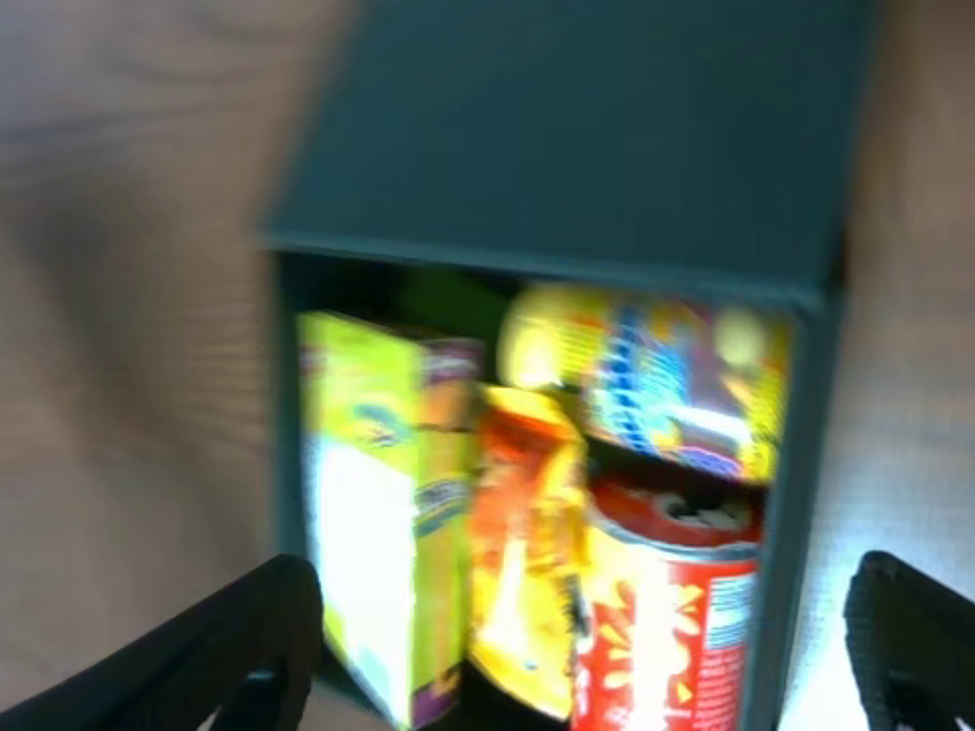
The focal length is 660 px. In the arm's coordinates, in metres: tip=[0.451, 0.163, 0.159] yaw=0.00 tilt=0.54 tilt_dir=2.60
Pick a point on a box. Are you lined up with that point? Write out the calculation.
Box: at (388, 378)
Spot straight below the gripper: (749, 432)
Error right in the image ≈ -0.122 m
Error up in the image ≈ 0.007 m
Image right, in the arm's axes = (cos(yaw), sin(yaw)) = (cos(0.00), sin(0.00)) = (1.000, 0.000)
Image up, in the arm's axes = (-sin(yaw), cos(yaw)) = (0.000, 1.000)
Move = error right * image right + error up * image up = -0.122 * (1.000, 0.000) + 0.007 * (0.000, 1.000) = (-0.122, 0.007) m
New position = tip + move = (0.451, 0.163) + (-0.122, 0.007) = (0.329, 0.170) m
Length of the move = sqrt((-0.122)^2 + 0.007^2) = 0.122 m
Lined up (within 0.02 m)? 0.122 >= 0.02, so no
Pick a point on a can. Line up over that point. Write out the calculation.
Can: at (669, 579)
Spot straight below the gripper: (749, 432)
Error right in the image ≈ -0.020 m
Error up in the image ≈ -0.045 m
Image right, in the arm's axes = (cos(yaw), sin(yaw)) = (cos(0.00), sin(0.00)) = (1.000, 0.000)
Image up, in the arm's axes = (-sin(yaw), cos(yaw)) = (0.000, 1.000)
Move = error right * image right + error up * image up = -0.020 * (1.000, 0.000) + (-0.045) * (0.000, 1.000) = (-0.020, -0.045) m
New position = tip + move = (0.451, 0.163) + (-0.020, -0.045) = (0.431, 0.118) m
Length of the move = sqrt((-0.020)^2 + (-0.045)^2) = 0.049 m
Lined up before moving (within 0.02 m)? 0.049 >= 0.02, so no
